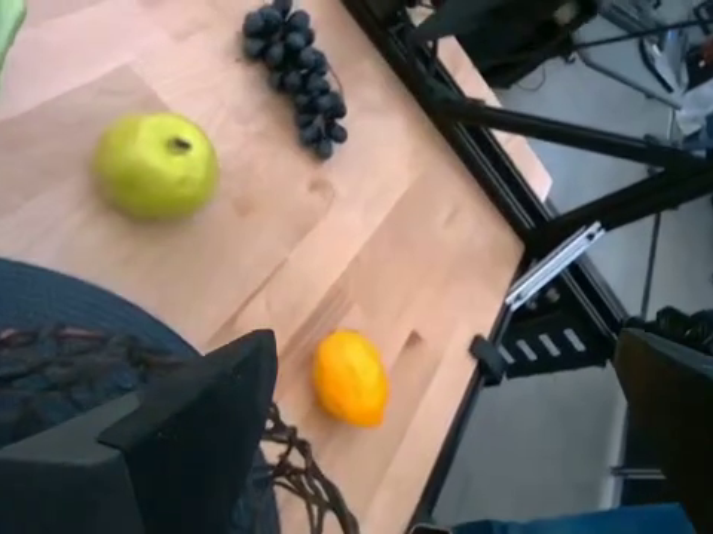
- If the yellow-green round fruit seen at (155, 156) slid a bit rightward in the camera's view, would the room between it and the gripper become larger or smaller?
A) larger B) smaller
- B)
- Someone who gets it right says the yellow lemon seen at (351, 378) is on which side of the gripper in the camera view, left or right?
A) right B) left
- B)
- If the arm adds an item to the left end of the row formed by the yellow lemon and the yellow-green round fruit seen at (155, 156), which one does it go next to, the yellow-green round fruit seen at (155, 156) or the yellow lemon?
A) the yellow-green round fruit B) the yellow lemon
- A)
